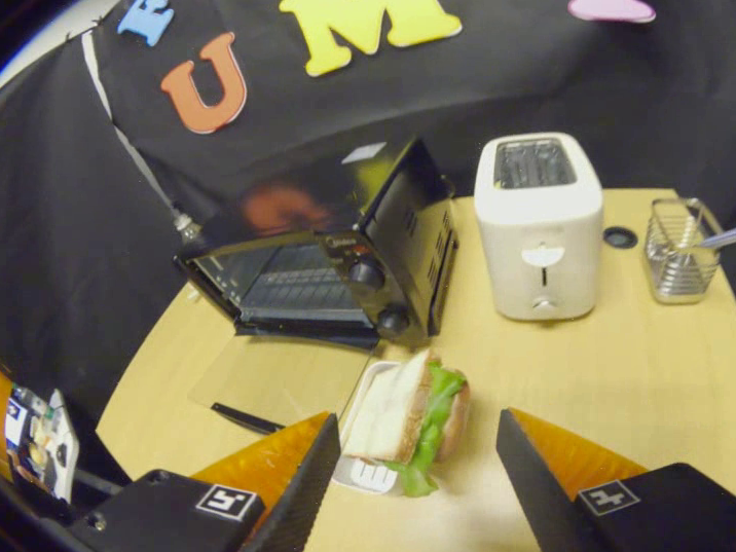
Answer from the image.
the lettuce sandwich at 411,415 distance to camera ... 8.3 inches
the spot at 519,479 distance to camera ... 3.7 inches
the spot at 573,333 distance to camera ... 12.9 inches
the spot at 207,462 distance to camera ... 13.8 inches
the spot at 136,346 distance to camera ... 41.3 inches
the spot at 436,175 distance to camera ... 17.9 inches
